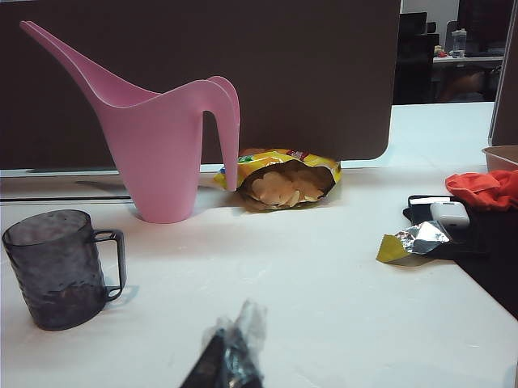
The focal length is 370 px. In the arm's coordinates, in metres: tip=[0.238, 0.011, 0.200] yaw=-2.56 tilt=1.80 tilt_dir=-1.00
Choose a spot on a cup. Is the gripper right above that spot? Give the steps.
Cup: at (51, 248)
Where the gripper would land: below the image
Gap right in the image: about -0.190 m
Gap up in the image: about 0.217 m
Image right, in the arm's axes = (cos(yaw), sin(yaw)) = (cos(-2.56), sin(-2.56)) = (-0.836, -0.549)
Image up, in the arm's axes = (-sin(yaw), cos(yaw)) = (0.549, -0.836)
Move = gap right * image right + gap up * image up = -0.190 * (-0.836, -0.549) + 0.217 * (0.549, -0.836) = (0.278, -0.077) m
Target = tip + move = (0.238, 0.011) + (0.278, -0.077) = (0.516, -0.066) m
Distance to move = sqrt(0.278^2 + (-0.077)^2) = 0.288 m
Lined up (within 0.02 m)? 0.288 >= 0.02, so no
